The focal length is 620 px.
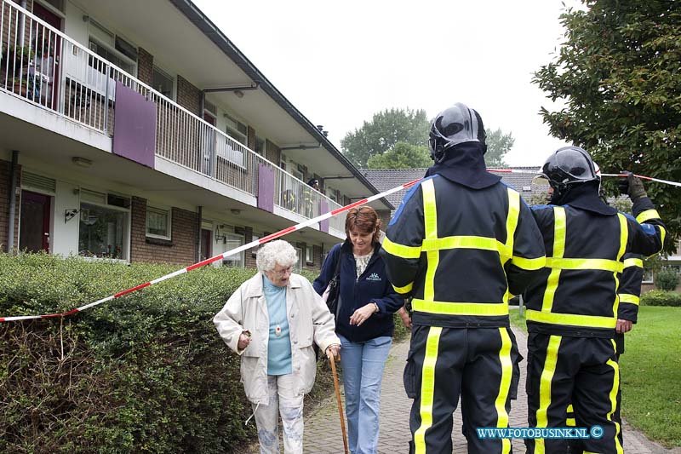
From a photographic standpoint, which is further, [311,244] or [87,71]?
[311,244]

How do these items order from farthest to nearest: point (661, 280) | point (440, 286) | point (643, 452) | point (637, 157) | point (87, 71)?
1. point (661, 280)
2. point (87, 71)
3. point (637, 157)
4. point (643, 452)
5. point (440, 286)

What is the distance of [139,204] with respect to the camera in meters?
14.4

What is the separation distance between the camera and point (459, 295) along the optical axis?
9.69 ft

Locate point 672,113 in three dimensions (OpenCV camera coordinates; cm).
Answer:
(393, -134, 731)

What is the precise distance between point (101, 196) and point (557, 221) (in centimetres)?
1120

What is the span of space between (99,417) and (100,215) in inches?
399

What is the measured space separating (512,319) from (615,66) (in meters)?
16.0

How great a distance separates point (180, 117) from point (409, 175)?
3996cm

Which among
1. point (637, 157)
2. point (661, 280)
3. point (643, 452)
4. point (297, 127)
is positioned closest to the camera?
point (643, 452)

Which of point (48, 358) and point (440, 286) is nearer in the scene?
point (440, 286)

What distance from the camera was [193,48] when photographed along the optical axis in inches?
568

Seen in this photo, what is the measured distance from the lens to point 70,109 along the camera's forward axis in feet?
32.6

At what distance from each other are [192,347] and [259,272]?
0.73 meters

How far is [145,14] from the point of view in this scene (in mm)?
12469

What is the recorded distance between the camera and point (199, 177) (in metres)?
14.1

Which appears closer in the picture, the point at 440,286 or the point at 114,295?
the point at 440,286

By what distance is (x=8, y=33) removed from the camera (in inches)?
368

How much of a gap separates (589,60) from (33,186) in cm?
927

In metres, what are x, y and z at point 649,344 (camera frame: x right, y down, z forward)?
(7.13, 2.71, 14.27)

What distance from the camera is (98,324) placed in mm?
3881

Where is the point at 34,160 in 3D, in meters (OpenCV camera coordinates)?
(-5.36, -1.16, 10.85)

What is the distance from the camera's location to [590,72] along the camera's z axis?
8047 mm
